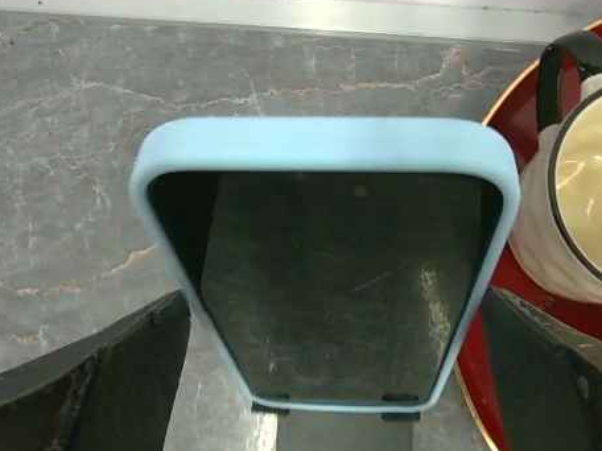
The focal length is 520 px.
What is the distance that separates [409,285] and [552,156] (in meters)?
0.106

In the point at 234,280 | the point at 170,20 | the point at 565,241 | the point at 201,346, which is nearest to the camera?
the point at 234,280

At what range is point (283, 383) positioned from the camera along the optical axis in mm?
187

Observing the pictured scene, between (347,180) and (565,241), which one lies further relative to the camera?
(565,241)

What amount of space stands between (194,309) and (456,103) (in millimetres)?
212

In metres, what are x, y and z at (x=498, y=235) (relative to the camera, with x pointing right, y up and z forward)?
(0.040, -0.002, 0.102)

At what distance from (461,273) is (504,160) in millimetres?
35

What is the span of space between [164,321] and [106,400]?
1.31 inches

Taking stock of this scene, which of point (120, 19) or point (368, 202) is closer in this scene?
point (368, 202)

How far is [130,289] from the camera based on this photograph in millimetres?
300

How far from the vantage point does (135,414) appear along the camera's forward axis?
113 mm

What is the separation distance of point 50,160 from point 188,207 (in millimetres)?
253

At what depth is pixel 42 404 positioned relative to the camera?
0.261ft

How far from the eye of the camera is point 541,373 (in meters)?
0.102

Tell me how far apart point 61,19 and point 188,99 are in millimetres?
101

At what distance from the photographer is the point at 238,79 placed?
1.023 ft

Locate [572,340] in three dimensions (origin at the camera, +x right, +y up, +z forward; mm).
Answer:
(55, -23, 100)

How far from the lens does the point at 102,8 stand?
13.44 inches

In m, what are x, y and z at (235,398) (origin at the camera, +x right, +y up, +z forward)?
(-0.035, -0.094, 0.281)

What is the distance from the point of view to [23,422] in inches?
2.94

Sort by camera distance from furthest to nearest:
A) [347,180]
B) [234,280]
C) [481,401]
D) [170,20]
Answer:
1. [170,20]
2. [481,401]
3. [234,280]
4. [347,180]

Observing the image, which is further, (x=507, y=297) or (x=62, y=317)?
(x=62, y=317)

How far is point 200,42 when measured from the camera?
0.319 meters
